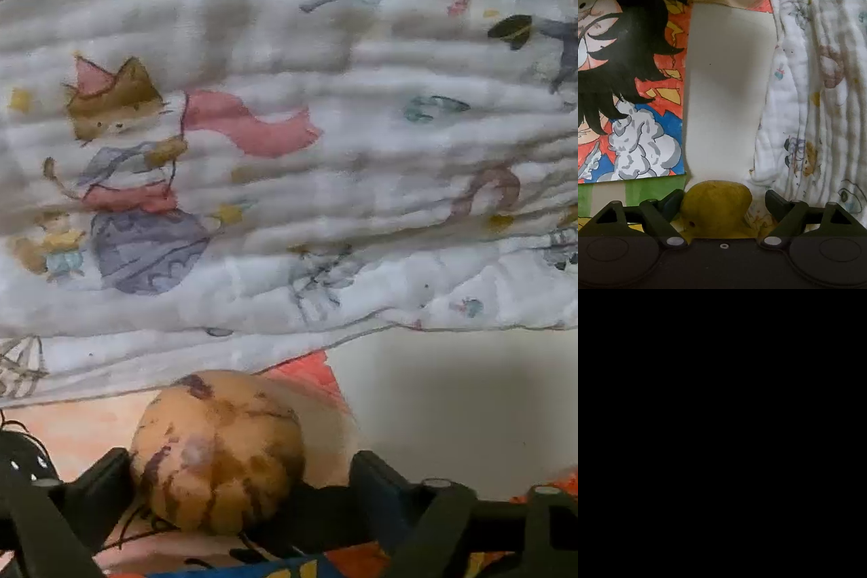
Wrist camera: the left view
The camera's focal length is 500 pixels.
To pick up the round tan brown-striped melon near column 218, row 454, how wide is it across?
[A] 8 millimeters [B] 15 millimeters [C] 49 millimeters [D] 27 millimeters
C
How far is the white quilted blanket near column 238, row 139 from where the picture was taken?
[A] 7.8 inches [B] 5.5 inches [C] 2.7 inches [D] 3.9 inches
B
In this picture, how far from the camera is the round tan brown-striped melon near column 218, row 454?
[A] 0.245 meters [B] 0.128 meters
B
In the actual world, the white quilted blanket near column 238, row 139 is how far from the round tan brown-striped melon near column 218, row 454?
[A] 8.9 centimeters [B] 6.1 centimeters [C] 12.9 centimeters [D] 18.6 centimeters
A
